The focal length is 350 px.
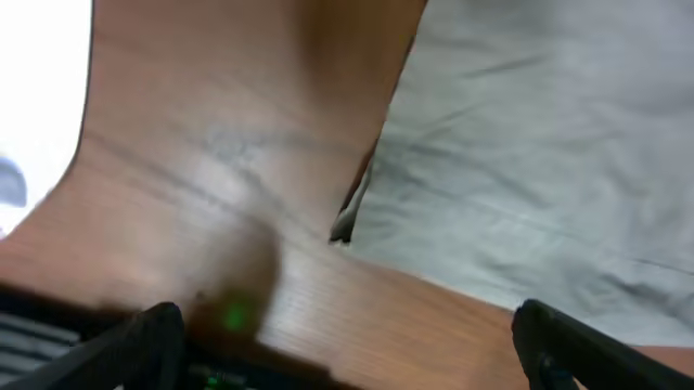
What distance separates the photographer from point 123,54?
0.686 ft

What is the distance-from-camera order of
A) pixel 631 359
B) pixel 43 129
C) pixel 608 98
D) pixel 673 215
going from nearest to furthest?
pixel 631 359 → pixel 43 129 → pixel 608 98 → pixel 673 215

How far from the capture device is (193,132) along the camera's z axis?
22.9 cm

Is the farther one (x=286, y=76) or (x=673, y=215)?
(x=673, y=215)

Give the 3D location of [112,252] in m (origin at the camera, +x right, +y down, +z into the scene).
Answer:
(-0.173, 0.042, 0.254)

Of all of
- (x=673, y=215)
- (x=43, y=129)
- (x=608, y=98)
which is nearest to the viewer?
(x=43, y=129)

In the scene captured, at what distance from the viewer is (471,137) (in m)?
0.248

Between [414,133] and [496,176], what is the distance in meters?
0.071

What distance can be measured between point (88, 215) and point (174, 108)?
100 mm

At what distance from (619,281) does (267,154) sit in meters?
0.308

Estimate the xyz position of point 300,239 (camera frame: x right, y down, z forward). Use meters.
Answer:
(-0.037, 0.033, 0.264)

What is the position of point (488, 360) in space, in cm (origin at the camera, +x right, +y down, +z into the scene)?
(12.9, 15.5, 32.8)

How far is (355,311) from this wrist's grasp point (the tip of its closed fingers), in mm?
207

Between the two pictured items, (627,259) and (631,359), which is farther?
(627,259)

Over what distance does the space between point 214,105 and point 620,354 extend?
228 mm

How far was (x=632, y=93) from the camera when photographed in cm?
24.8

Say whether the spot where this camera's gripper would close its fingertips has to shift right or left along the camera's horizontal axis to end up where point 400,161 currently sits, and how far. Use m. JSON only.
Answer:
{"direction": "right", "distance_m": 0.036}

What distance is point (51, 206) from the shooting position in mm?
237

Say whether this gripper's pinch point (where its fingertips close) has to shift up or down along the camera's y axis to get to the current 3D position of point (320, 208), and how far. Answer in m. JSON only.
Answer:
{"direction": "up", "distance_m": 0.024}

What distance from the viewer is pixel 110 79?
0.213m

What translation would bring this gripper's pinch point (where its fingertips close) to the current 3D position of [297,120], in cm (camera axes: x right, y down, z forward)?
(-3.4, -8.3, 13.8)

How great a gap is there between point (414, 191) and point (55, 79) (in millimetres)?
238

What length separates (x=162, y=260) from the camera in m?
0.260

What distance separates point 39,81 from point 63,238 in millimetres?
108

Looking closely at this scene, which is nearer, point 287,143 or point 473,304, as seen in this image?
point 287,143

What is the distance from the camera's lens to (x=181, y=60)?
213 millimetres

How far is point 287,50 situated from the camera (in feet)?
0.712
